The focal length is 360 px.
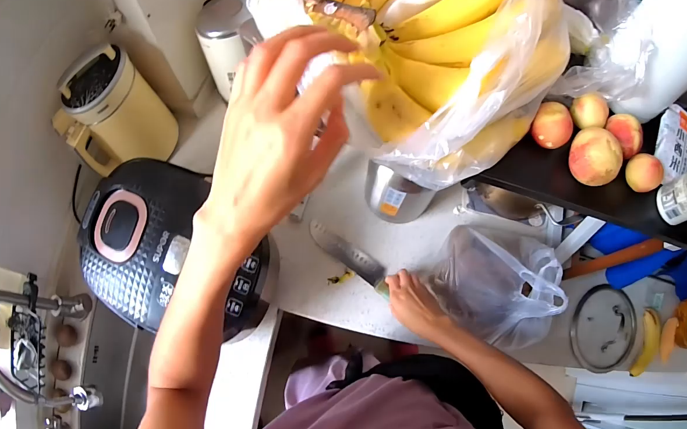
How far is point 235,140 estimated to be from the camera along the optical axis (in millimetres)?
214

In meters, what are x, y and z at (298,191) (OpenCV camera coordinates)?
(-0.029, -0.014, 0.231)

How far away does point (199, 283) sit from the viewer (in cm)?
25.2

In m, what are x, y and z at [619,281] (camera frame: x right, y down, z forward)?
(0.613, 0.155, 0.618)

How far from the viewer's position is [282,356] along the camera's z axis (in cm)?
126.8

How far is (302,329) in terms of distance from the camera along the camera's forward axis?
4.158ft

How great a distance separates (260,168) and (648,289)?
0.958m

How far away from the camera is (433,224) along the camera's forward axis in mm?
721

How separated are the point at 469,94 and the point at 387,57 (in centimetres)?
7.4

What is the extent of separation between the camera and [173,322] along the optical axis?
10.61 inches

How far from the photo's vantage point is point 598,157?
28.3 cm

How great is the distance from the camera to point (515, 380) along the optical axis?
388mm

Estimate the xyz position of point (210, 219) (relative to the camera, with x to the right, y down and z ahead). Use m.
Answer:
(-0.094, 0.003, 0.239)

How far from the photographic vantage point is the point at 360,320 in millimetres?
664
